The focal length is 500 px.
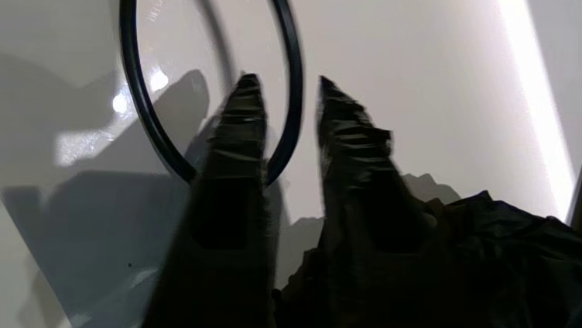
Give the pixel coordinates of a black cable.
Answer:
(292,38)

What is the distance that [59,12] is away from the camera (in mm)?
132

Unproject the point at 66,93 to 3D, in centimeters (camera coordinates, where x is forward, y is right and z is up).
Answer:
(13.7, -6.4, 2.0)

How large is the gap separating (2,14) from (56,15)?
0.014 meters

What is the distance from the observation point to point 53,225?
0.152 metres

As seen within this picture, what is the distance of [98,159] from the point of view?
5.72 inches

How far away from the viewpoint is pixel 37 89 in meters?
0.134

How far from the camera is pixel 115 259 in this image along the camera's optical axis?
0.155m

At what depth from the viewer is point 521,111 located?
0.308 m

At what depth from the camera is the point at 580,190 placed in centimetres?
30.6

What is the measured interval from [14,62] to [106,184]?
0.044 meters

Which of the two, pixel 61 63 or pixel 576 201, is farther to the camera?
pixel 576 201

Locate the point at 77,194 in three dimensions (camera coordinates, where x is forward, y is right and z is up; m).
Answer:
(0.148, -0.065, -0.009)

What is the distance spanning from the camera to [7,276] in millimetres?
249

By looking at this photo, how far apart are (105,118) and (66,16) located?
3.1 centimetres
